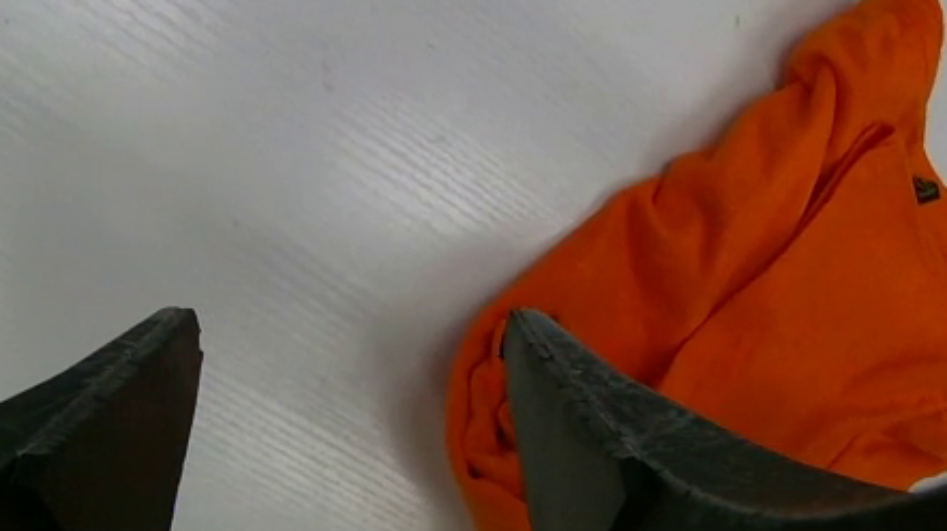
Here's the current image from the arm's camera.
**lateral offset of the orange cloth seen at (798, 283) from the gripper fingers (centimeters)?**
right by 18 cm

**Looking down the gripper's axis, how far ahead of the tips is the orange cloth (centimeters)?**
12 cm

